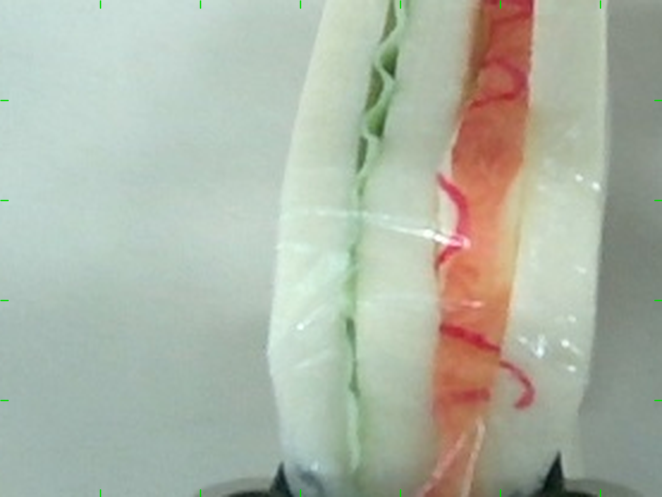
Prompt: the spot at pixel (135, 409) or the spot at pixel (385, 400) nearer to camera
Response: The spot at pixel (385, 400).

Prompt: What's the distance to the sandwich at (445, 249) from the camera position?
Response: Approx. 0.12 m.

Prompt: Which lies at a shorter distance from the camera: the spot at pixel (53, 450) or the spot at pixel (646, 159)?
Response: The spot at pixel (646, 159).

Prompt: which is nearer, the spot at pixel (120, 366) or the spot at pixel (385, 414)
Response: The spot at pixel (385, 414).

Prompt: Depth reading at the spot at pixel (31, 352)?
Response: Approx. 0.25 m.

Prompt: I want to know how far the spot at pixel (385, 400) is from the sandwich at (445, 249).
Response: Approx. 0.02 m.

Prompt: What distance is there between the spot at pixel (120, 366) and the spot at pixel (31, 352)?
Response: Approx. 0.02 m.

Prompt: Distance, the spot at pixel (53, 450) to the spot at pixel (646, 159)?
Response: Approx. 0.17 m.

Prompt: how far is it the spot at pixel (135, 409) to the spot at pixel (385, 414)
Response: Approx. 0.15 m.

